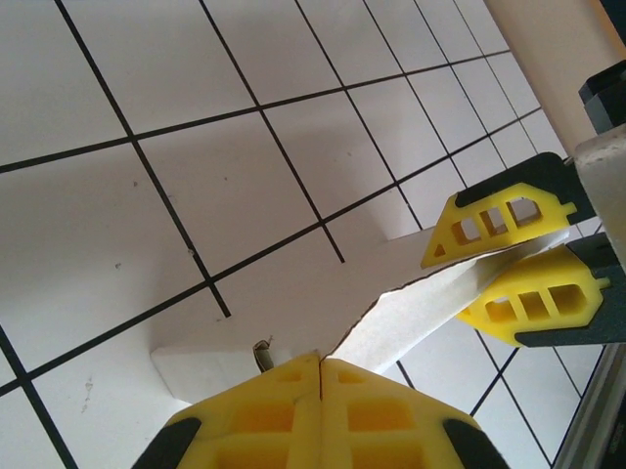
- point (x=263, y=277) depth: 25.7 centimetres
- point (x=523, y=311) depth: 14.3 centimetres
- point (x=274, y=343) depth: 12.3 centimetres
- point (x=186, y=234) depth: 23.7 centimetres
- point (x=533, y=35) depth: 59.7 centimetres
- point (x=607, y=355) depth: 46.3 centimetres
